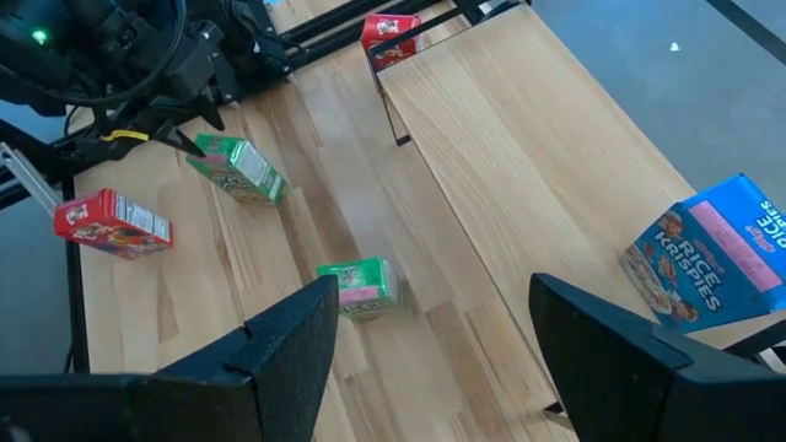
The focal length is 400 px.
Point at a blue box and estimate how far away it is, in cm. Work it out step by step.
Pixel: (705, 259)
Endpoints: (684, 201), (740, 320)
Apparent span = √((740 − 684)² + (320 − 201)²) = 132 px
Actual span ≈ 7.3 cm
Distance from the camera = focal length × actual span ÷ apparent span = 400 × 7.3 ÷ 132 = 22.1 cm
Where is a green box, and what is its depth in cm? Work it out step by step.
Pixel: (233, 165)
Endpoints: (197, 136), (279, 199)
Apparent span = √((279 − 197)² + (199 − 136)²) = 103 px
Actual span ≈ 13.7 cm
Distance from the camera = focal length × actual span ÷ apparent span = 400 × 13.7 ÷ 103 = 53.2 cm
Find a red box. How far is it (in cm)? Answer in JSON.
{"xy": [102, 221], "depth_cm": 49.4}
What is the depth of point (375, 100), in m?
0.635
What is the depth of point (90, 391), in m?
0.035
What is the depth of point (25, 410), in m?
0.036
